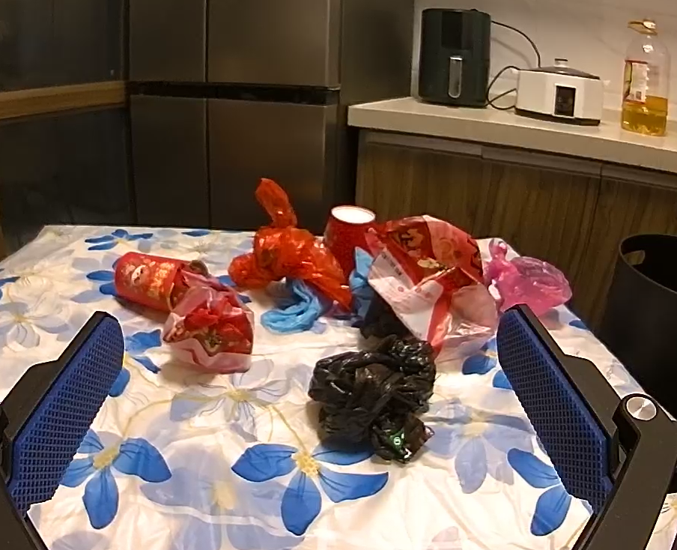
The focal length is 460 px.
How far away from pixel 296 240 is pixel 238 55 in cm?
78.3

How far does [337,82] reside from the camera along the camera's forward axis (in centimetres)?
100.8

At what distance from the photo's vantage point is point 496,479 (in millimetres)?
305

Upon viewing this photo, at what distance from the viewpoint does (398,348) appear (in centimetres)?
37.1

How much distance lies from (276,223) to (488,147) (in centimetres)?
70.0

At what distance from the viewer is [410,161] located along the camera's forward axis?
109.9 cm

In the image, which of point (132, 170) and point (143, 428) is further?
point (132, 170)

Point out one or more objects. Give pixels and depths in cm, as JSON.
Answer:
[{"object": "red cup", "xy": [348, 228], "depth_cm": 51.9}, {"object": "blue glove", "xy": [298, 307], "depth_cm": 47.3}, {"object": "small red-pink packet", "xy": [212, 330], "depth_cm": 36.6}, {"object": "crumpled black bag", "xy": [373, 397], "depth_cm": 30.8}, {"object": "pink bag", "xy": [530, 281], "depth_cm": 46.9}, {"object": "fridge", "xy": [264, 11], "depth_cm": 95.0}]

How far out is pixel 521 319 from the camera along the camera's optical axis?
0.108 meters

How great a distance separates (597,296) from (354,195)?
2.303 feet

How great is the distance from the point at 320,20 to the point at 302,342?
30.97 inches

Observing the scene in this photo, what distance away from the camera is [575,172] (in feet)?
3.078

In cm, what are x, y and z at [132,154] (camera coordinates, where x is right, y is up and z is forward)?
(-66.0, 36.8, 132.1)

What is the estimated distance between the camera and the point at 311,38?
936mm

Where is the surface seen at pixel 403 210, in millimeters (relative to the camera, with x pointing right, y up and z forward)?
(167, 164, 1157)

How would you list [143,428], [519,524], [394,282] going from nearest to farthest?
1. [519,524]
2. [143,428]
3. [394,282]

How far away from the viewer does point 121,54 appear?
124.9 centimetres

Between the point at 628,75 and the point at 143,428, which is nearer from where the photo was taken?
the point at 143,428
